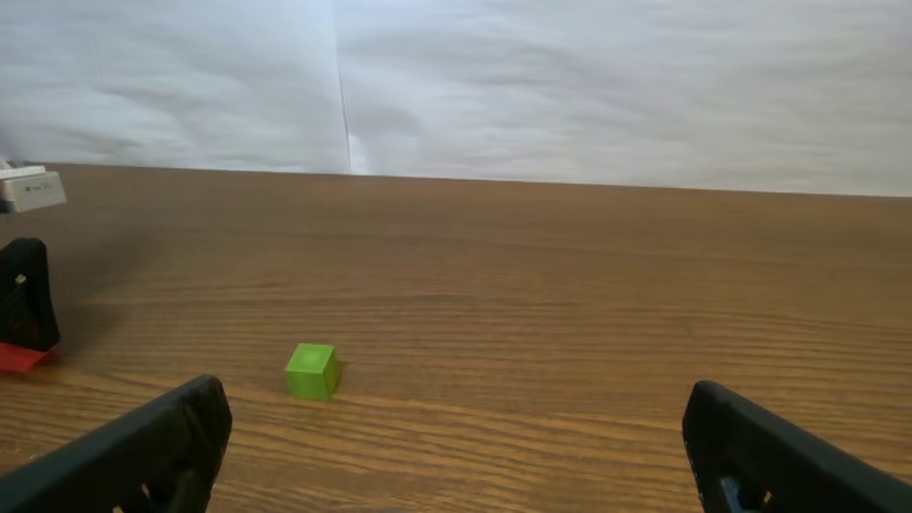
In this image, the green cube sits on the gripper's left.
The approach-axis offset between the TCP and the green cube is 0.159 m.
